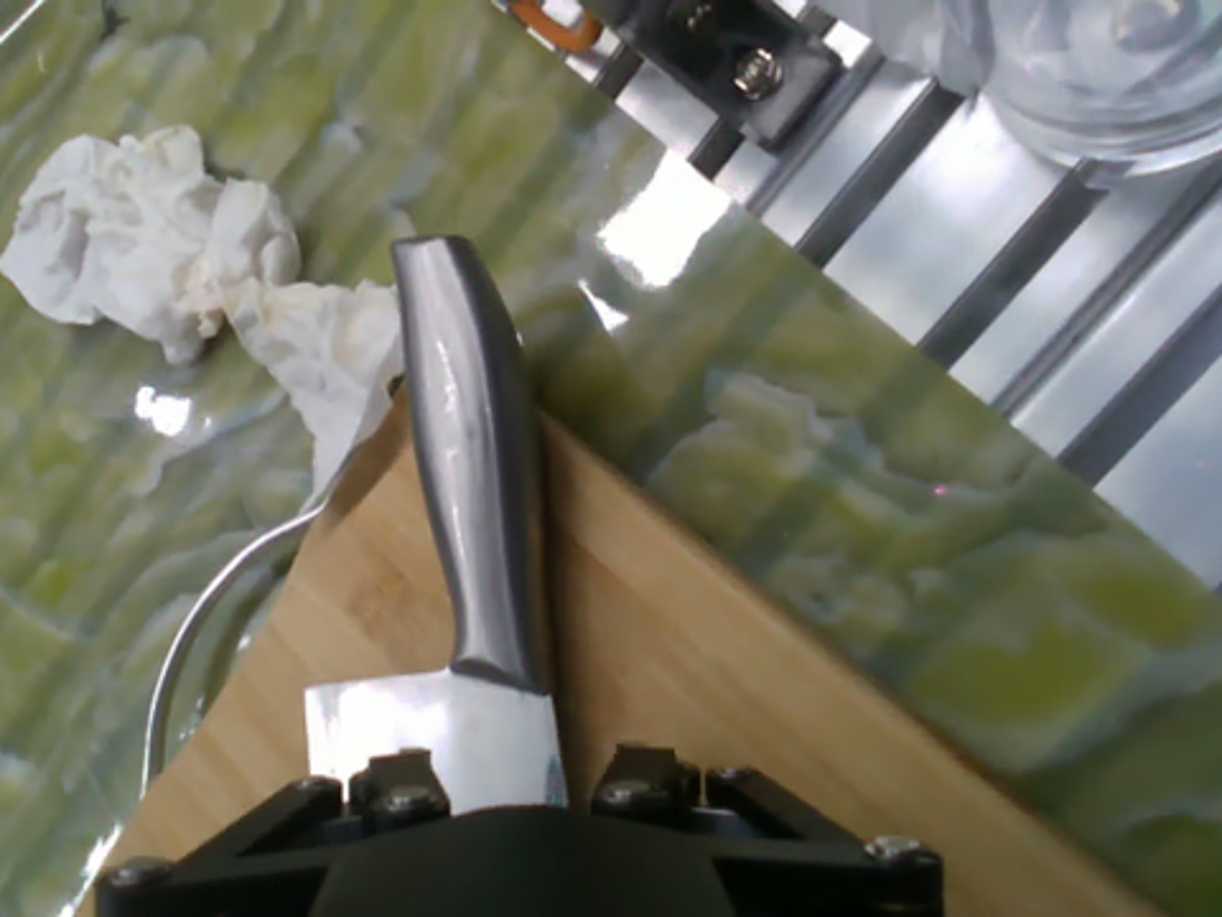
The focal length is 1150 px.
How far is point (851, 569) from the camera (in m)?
0.269
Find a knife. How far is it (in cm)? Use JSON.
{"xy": [467, 711], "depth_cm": 28.2}
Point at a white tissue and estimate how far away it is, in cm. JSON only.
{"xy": [143, 240], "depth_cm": 38.6}
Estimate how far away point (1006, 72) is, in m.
0.251
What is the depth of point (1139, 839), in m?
0.233
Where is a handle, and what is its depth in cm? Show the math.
Pixel: (462, 347)
Edges: (451, 237), (505, 682)
Size in pixels = sqrt((505 - 451)**2 + (682 - 237)**2) = 448 px
Actual size ~ 11.3 cm
Distance = focal length * actual size / size in pixels = 1150 * 11.3 / 448 = 29.0 cm
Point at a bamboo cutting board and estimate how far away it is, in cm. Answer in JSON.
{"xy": [698, 676], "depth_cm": 26.7}
